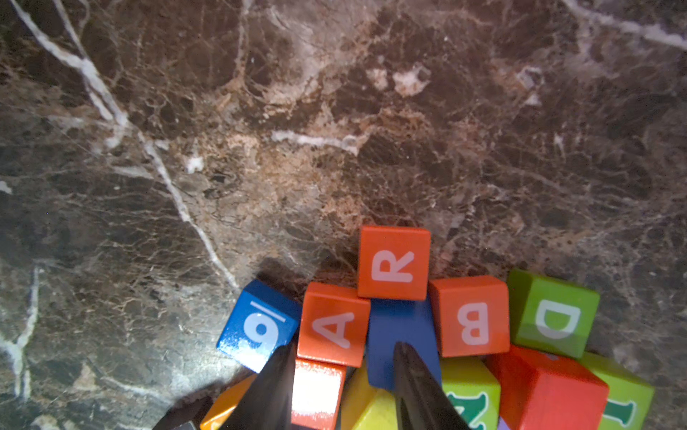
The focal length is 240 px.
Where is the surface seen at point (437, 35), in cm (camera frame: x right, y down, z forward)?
(4.5, -7.9, 11.1)

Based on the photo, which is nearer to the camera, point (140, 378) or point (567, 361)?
point (567, 361)

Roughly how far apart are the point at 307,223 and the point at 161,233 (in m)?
0.074

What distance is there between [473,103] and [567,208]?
65 millimetres

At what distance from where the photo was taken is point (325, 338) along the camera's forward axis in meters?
0.108

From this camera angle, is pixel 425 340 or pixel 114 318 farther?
pixel 114 318

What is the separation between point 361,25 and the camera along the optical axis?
0.365ft

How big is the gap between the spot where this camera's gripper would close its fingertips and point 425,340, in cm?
3.8

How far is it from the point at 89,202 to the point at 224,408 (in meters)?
0.116

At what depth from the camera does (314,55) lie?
0.370ft

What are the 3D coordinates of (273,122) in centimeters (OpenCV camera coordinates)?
(-3.2, -4.4, 11.6)

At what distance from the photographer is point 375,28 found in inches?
4.38

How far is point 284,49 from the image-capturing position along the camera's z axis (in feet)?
0.371

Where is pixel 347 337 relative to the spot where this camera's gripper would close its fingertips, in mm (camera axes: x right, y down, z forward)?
(3, -2, 12)

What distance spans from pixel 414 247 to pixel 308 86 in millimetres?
85

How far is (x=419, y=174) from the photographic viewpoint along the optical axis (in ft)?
0.381

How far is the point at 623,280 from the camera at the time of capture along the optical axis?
0.385 ft

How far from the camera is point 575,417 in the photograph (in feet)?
0.305

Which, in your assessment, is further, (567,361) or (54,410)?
(54,410)

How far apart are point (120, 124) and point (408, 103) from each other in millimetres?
140

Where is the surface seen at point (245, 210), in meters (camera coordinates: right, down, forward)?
(-0.047, -0.005, 0.120)

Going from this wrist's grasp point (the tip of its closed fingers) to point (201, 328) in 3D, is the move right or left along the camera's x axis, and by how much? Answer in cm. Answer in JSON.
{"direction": "left", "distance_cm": 7.3}

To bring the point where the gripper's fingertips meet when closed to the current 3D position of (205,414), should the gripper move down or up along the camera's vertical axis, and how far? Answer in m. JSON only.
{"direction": "down", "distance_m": 0.040}

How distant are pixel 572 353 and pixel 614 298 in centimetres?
4.1

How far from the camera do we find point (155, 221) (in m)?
0.122
